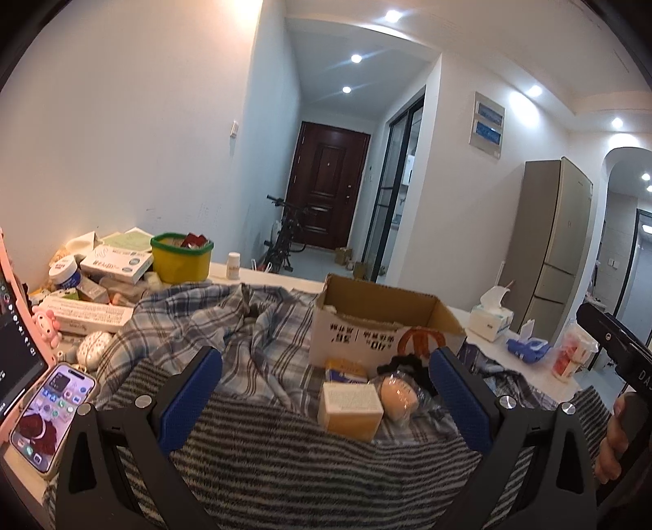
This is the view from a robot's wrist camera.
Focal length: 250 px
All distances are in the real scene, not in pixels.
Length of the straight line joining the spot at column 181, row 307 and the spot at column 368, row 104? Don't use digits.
Three hundred seventy-four centimetres.
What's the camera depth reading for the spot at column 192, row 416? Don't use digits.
Seven centimetres.
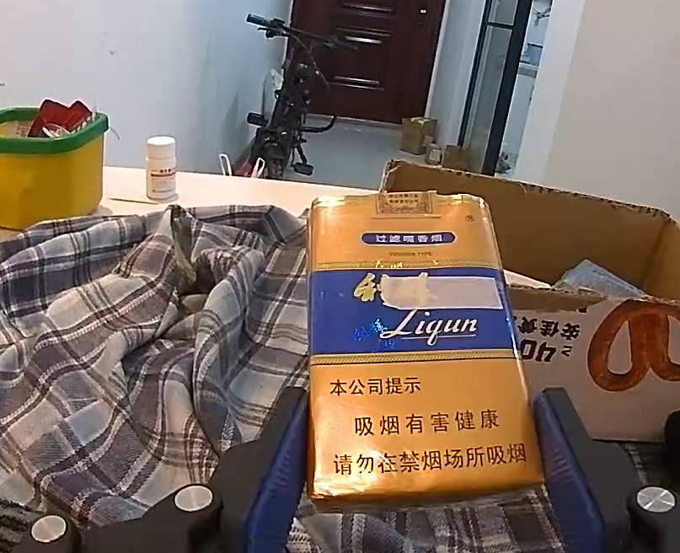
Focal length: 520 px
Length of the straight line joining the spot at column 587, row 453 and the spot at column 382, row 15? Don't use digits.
Four hundred twenty centimetres.
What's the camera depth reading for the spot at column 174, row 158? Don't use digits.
Fifty centimetres.
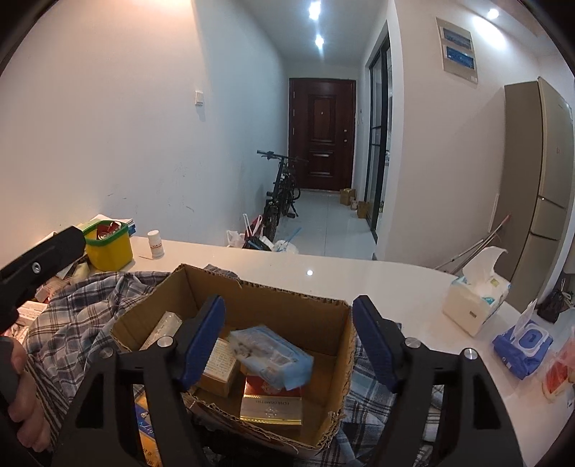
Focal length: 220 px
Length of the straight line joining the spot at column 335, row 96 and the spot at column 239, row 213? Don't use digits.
Two hundred ninety-one centimetres.
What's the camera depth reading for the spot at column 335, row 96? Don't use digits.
Three hundred twenty-four centimetres.
